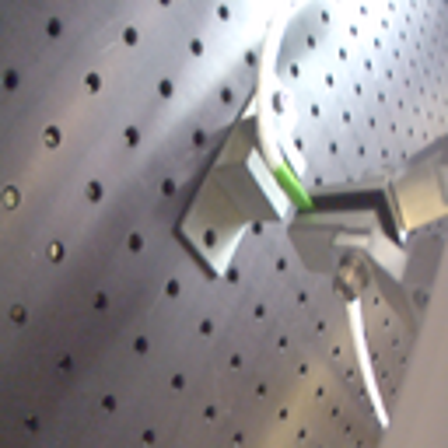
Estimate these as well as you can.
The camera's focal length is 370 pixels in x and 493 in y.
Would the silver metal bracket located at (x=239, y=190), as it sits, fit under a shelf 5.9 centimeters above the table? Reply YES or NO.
YES
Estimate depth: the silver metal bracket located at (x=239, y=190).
17.3 centimeters
